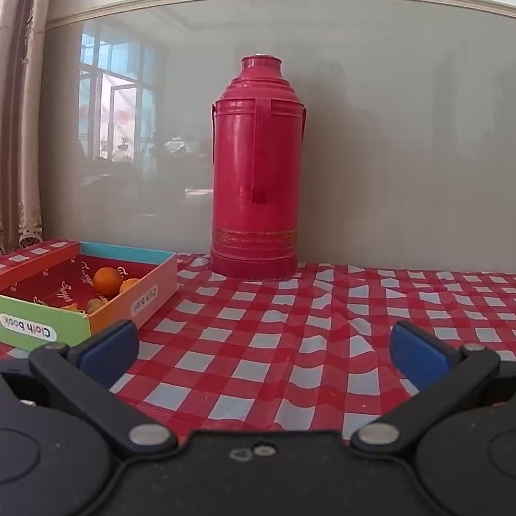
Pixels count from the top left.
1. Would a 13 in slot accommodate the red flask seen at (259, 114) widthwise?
Yes
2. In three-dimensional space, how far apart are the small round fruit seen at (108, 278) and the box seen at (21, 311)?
17.8 cm
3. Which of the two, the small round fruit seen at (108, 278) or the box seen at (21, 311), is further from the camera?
The small round fruit
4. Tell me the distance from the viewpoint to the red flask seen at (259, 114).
53.6 cm
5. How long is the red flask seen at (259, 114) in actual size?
36.6 cm
